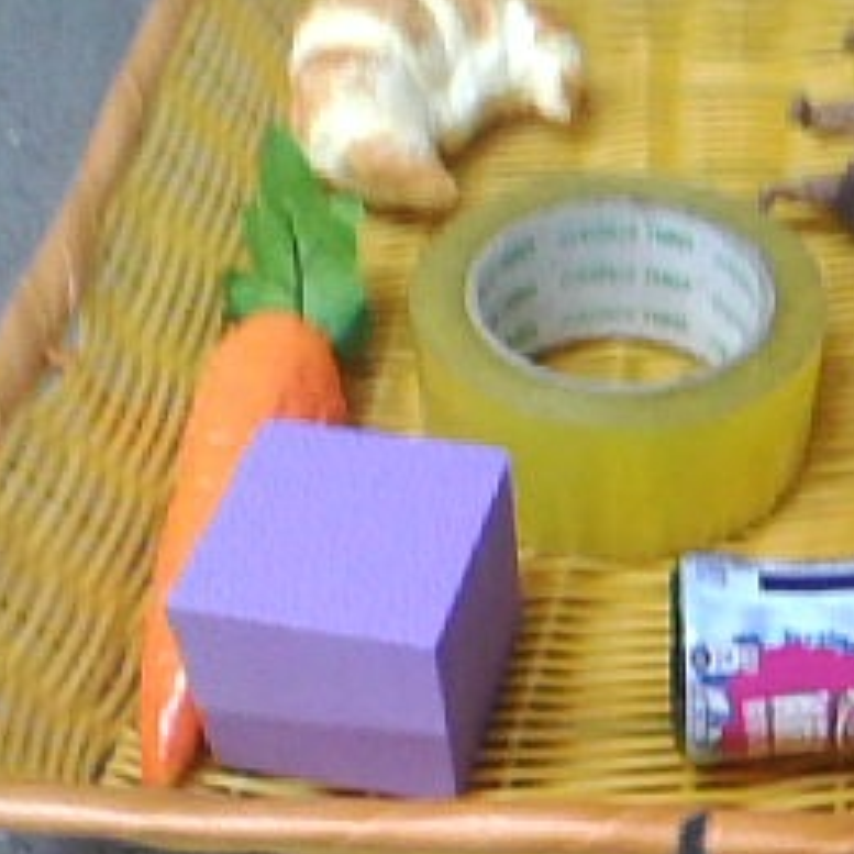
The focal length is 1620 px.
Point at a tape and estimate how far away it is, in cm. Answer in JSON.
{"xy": [624, 469], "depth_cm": 39.9}
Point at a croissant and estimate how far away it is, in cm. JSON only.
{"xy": [403, 61], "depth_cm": 50.8}
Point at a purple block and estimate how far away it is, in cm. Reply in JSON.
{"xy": [347, 595], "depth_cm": 34.1}
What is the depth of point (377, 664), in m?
0.339
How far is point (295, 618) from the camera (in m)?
0.337
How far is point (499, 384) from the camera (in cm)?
40.0
